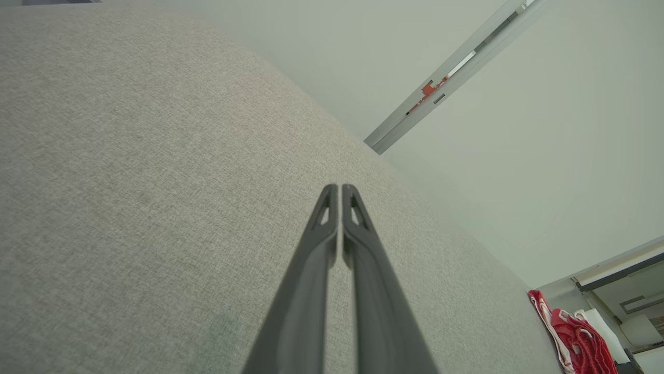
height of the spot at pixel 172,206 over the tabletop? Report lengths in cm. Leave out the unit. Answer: 0.0
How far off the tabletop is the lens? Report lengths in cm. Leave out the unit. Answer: 18.0
